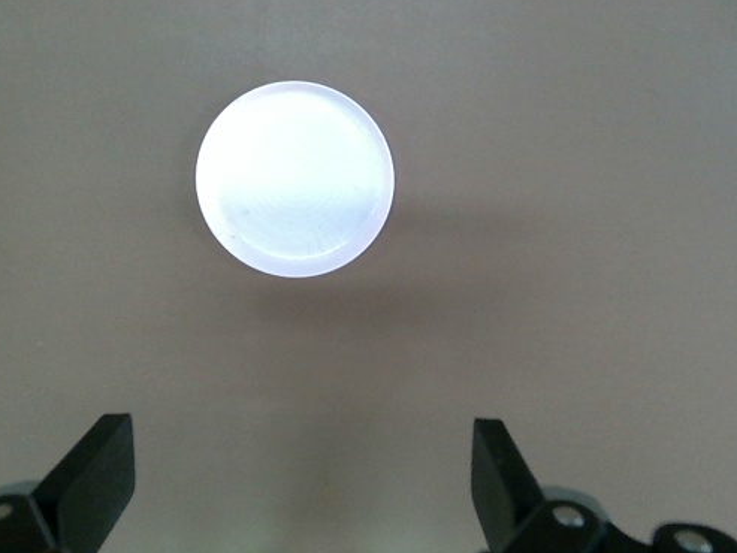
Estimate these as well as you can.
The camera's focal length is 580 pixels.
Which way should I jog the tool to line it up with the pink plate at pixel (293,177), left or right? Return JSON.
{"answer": "left"}

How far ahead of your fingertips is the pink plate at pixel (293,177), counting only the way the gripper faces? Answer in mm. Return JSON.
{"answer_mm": 395}

